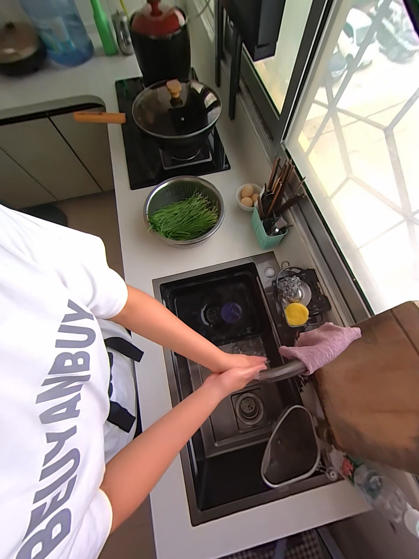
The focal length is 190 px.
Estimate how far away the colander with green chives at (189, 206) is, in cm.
70.3
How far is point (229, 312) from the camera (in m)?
0.780
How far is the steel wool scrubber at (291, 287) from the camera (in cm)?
52.9
